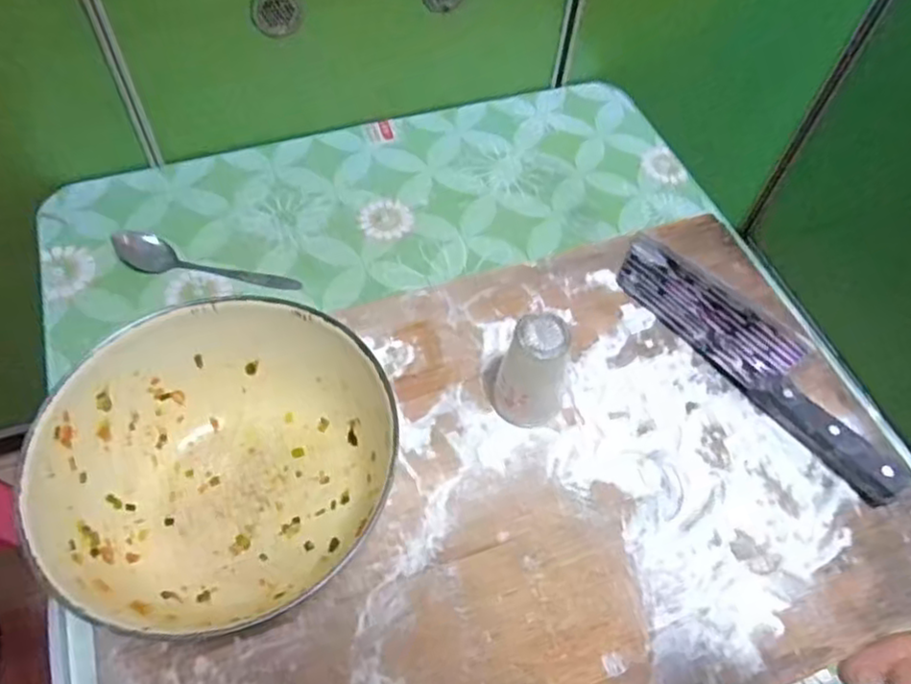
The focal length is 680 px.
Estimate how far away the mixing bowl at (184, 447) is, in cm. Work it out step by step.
Edges: (18, 469), (395, 467)
Real size parallel to the image plane ≈ 23.6 cm
Size in pixels = √((395 − 18)² + (469 − 467)²) = 377 px
Depth = focal length × real size / size in pixels = 680 × 23.6 / 377 = 42.6 cm
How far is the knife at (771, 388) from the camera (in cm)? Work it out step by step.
Edges: (630, 243), (906, 483)
Real size parallel to the image plane ≈ 29.0 cm
Size in pixels = √((906 − 630)² + (483 − 243)²) = 366 px
Depth = focal length × real size / size in pixels = 680 × 29.0 / 366 = 53.9 cm
